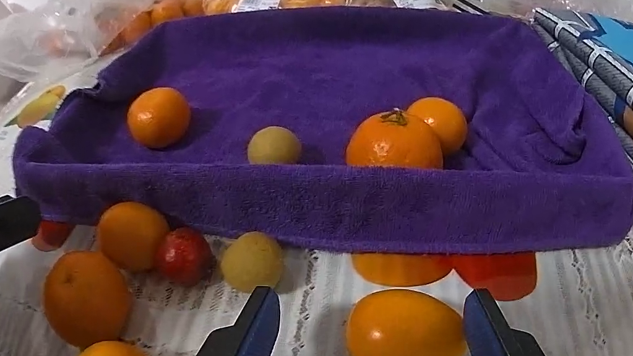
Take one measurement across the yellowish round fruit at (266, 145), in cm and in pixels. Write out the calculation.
Real size ≈ 2.7 cm
Endpoints: (247, 145), (302, 145)
Apparent size = 302 - 247 = 55 px
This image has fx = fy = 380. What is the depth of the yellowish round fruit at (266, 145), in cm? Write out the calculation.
Distance from the camera = focal length · real size / apparent size = 380 · 2.7 / 55 = 18.7 cm
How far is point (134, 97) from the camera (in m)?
0.25
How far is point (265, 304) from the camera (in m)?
0.10
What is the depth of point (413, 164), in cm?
15.7
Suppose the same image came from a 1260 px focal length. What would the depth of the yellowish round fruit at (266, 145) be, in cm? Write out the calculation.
Distance from the camera = focal length · real size / apparent size = 1260 · 2.7 / 55 = 61.9 cm
